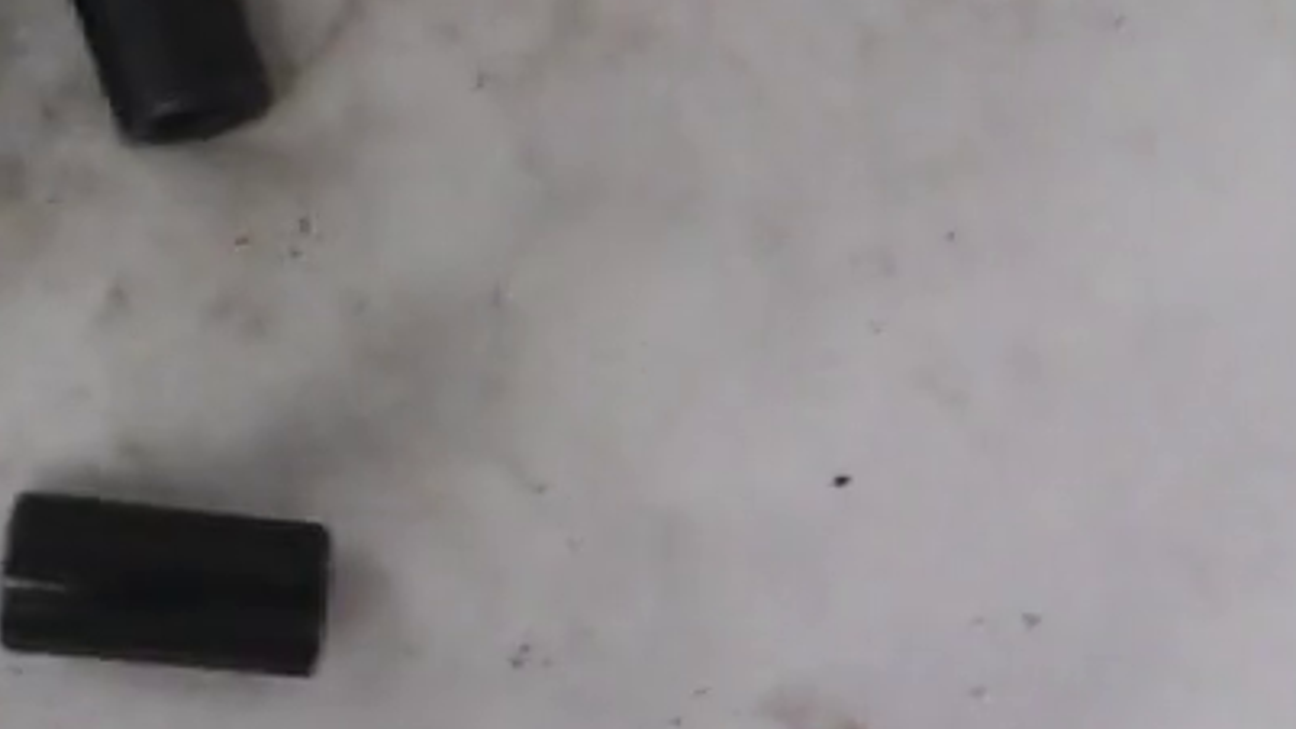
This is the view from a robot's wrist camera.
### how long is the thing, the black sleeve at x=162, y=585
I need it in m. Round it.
0.03m

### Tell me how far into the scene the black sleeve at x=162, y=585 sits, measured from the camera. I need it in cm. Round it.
17cm

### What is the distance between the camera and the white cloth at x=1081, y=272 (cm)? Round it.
22cm

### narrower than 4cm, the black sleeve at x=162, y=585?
yes

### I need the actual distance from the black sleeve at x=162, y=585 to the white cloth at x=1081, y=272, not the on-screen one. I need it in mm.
133mm

